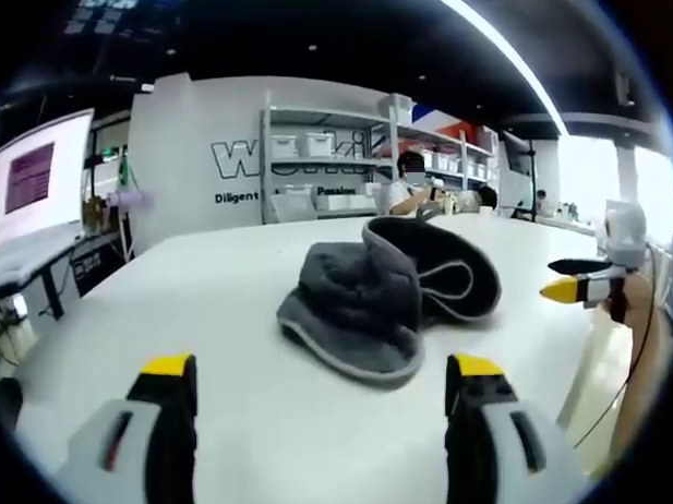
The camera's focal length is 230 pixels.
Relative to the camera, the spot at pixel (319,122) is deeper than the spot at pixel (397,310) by 2.31 m.
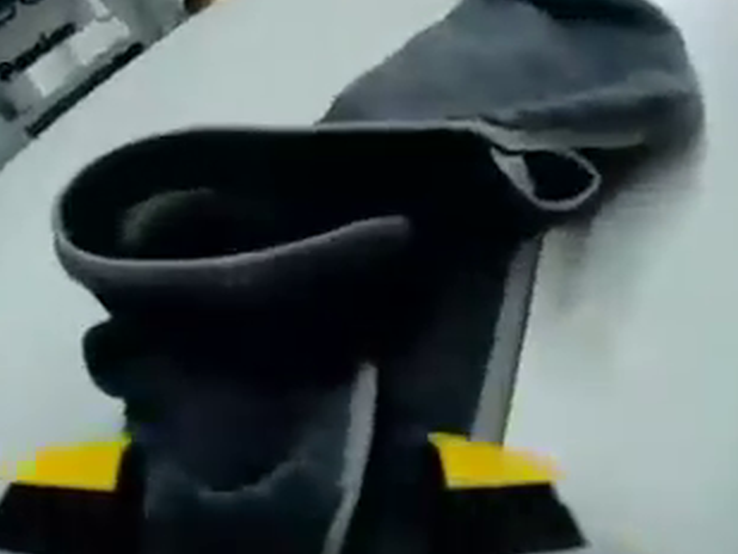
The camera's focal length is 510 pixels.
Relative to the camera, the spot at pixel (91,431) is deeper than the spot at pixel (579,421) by 0.07 m.
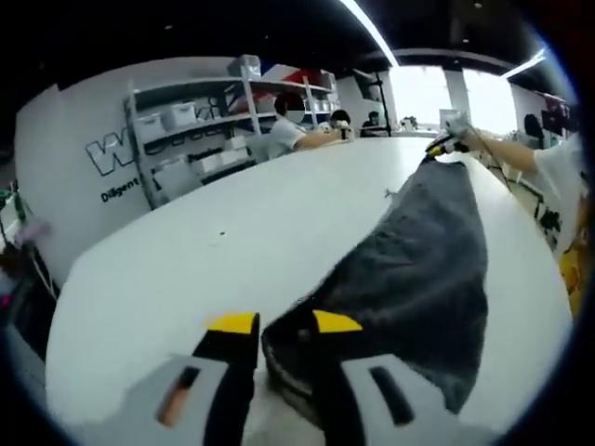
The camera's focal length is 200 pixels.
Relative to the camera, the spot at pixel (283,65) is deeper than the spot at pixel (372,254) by 3.34 m.
